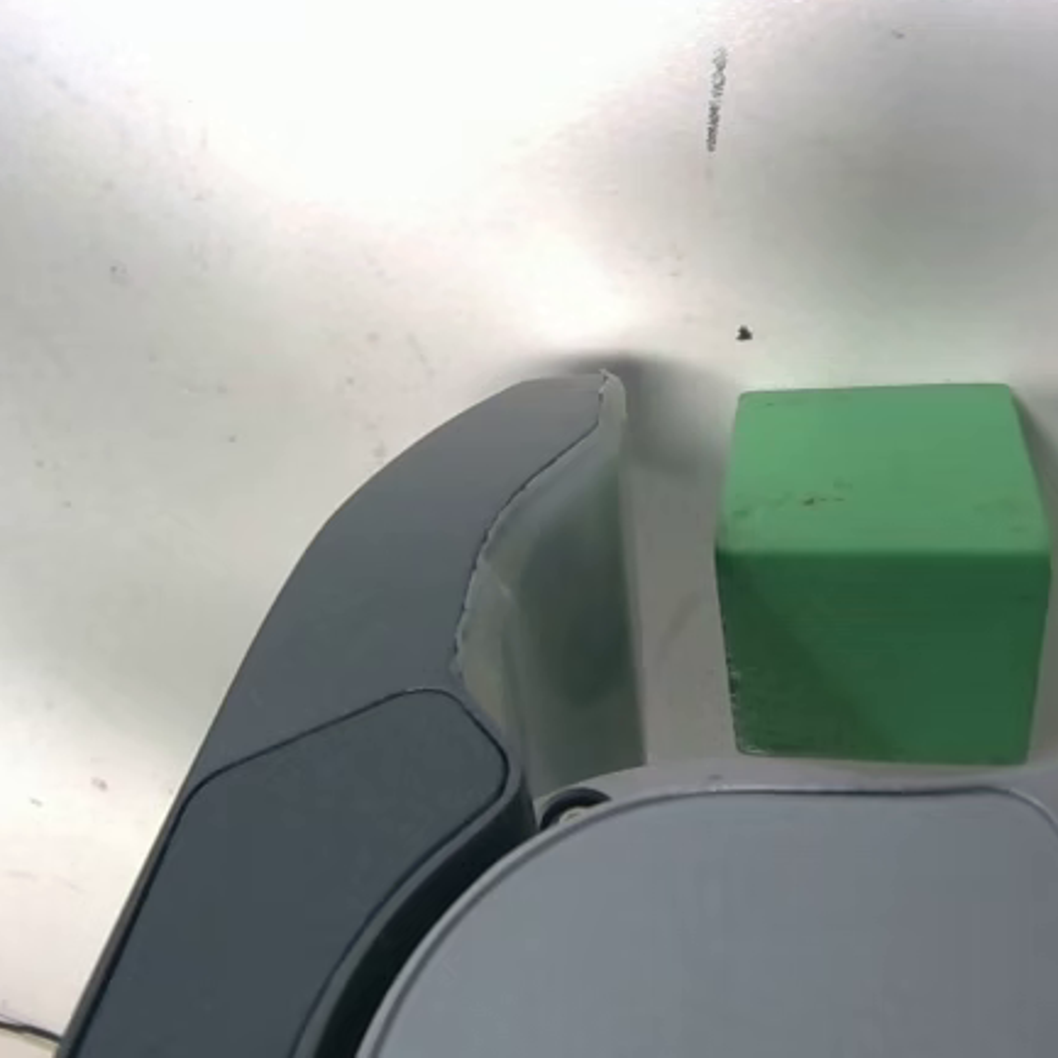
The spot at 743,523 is 3.7 cm above the tabletop.
